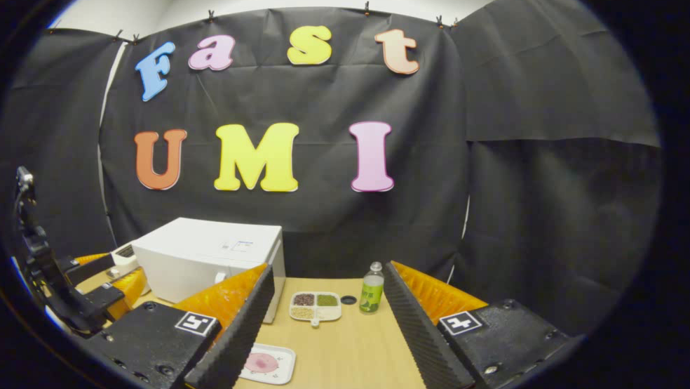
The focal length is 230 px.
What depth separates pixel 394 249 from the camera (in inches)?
37.06

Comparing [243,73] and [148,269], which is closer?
[148,269]

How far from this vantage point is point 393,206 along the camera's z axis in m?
0.909

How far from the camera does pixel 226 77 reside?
2.437 feet

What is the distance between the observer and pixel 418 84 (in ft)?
2.642

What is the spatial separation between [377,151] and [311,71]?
47.0 cm

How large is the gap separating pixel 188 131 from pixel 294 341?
3.182 feet

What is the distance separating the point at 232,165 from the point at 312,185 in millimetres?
349

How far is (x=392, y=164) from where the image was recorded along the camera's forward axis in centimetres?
87.8

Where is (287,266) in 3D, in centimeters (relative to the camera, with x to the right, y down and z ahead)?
(-24.5, 36.5, 92.1)

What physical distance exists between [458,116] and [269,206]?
3.025 feet

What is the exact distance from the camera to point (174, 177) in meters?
0.782

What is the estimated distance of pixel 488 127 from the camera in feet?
2.357

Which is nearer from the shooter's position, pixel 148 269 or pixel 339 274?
pixel 148 269

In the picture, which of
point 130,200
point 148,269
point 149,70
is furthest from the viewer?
point 130,200

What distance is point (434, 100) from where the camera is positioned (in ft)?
2.732

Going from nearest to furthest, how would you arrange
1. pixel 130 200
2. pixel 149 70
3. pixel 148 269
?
pixel 148 269 → pixel 149 70 → pixel 130 200

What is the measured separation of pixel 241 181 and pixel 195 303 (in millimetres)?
864

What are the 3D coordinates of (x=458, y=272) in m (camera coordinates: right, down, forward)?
(0.558, 0.435, 0.931)

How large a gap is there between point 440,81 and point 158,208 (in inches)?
57.99

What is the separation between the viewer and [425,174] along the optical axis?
890mm

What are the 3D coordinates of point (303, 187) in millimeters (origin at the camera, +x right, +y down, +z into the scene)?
(-162, -29, 876)
